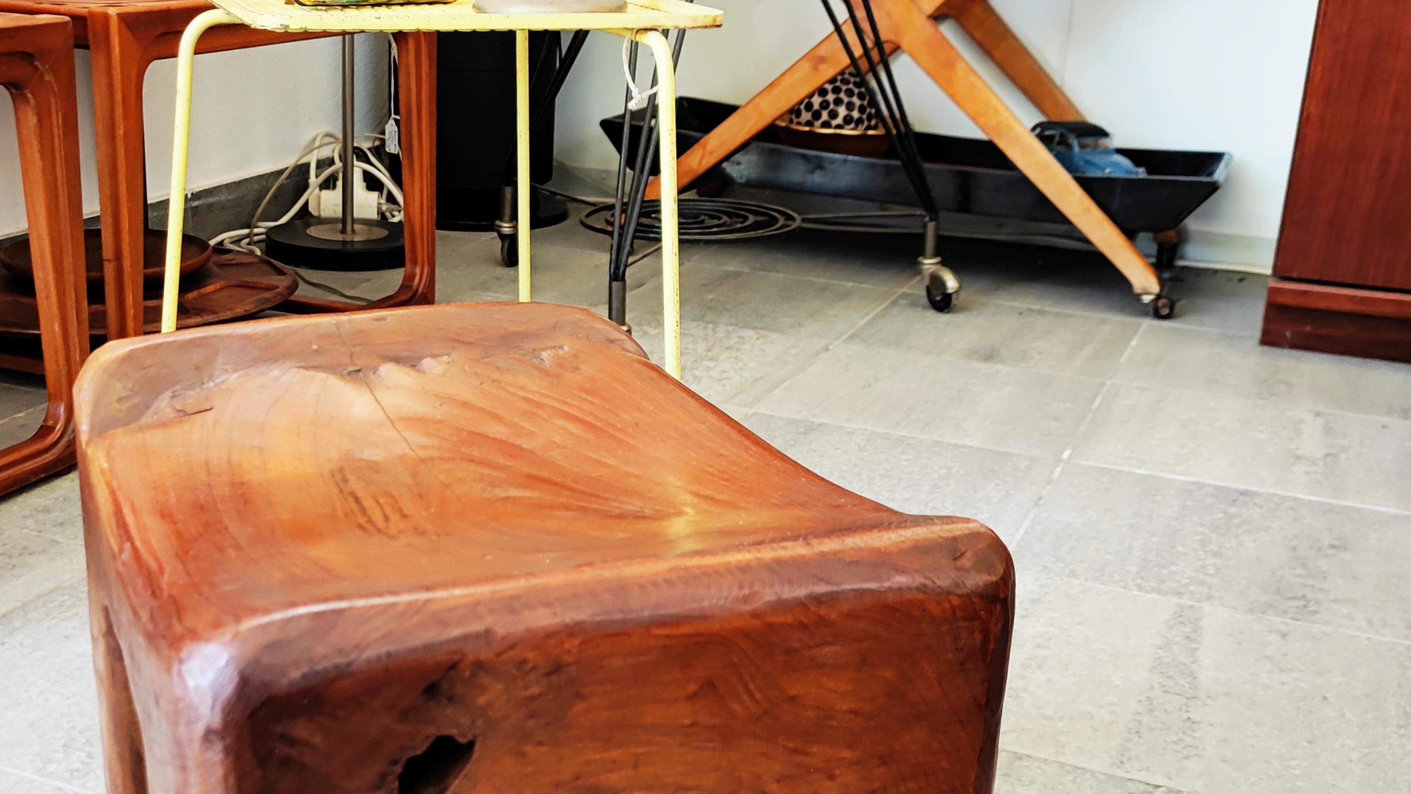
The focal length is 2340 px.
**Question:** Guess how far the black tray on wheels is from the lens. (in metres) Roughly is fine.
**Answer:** 2.7 metres.

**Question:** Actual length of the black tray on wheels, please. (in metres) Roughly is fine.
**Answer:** 0.7 metres.

